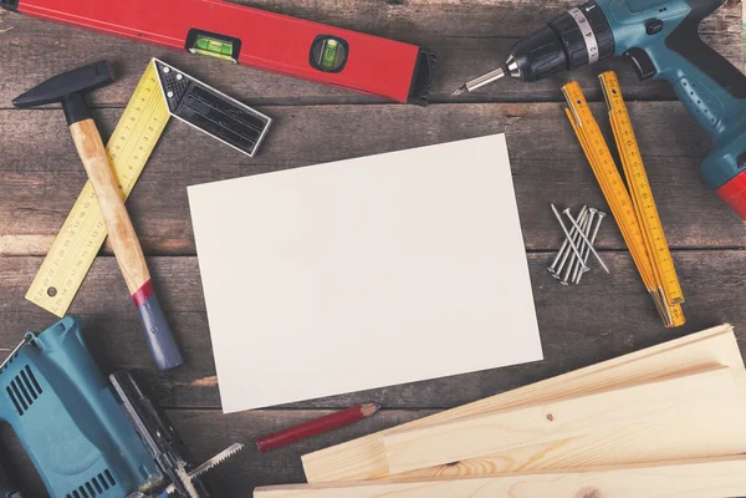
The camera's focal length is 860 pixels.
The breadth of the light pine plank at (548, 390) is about 7.6 centimeters.
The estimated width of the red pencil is 1.3 centimeters.
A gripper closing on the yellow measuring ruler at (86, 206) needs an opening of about 4.0 centimeters.
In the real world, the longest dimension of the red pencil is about 11.9 centimeters.
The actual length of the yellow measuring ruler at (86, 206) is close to 25.3 centimeters.
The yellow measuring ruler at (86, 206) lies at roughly 80.9 centimeters from the camera.
